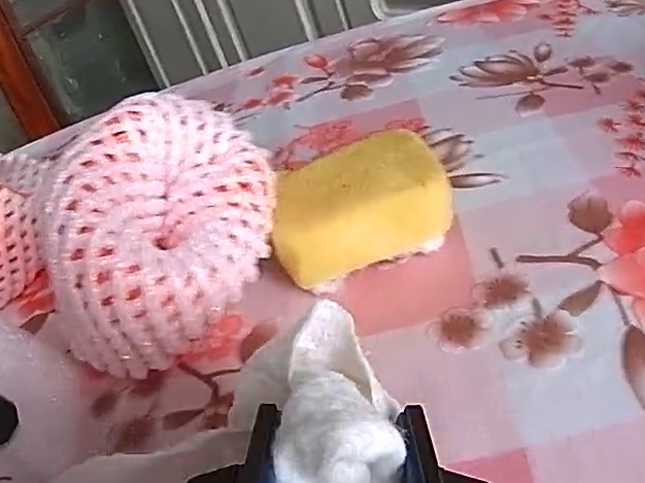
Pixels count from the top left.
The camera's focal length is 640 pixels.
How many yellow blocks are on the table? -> There is one yellow block.
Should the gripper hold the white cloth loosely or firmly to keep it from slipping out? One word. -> Firmly
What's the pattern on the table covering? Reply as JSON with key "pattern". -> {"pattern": "floral"}
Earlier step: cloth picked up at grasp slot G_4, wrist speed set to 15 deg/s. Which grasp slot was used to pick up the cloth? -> The cloth was picked up at grasp slot G_4.
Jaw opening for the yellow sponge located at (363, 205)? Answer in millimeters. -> 68
